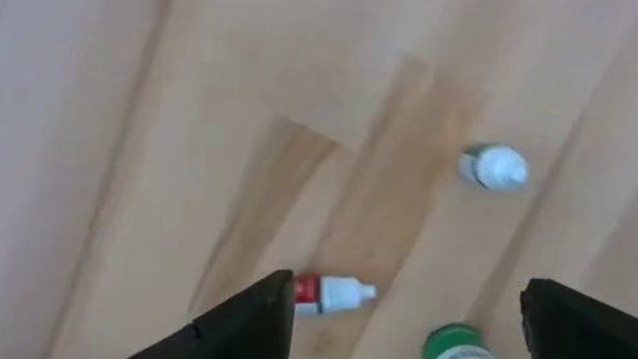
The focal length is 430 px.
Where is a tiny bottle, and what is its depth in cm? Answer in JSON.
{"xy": [328, 294], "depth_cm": 19.7}
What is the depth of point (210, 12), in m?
0.176
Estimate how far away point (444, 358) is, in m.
0.198
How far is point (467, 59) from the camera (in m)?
0.188
